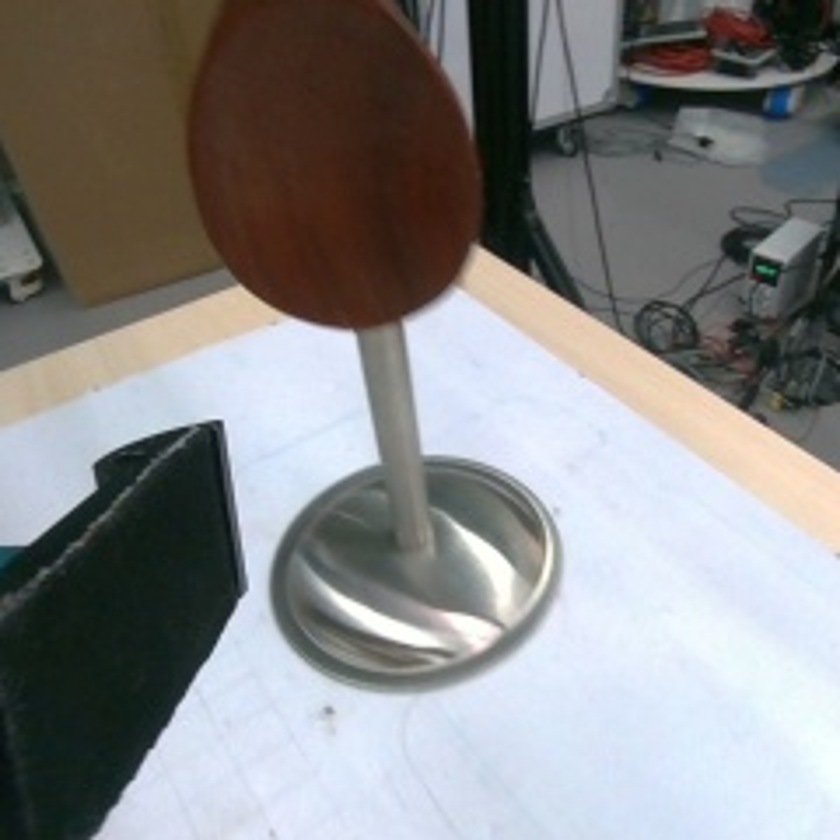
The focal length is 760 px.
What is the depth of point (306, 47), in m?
0.222
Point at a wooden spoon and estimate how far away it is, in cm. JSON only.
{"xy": [330, 141], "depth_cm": 24.0}
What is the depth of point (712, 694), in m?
0.330
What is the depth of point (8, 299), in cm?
182.8
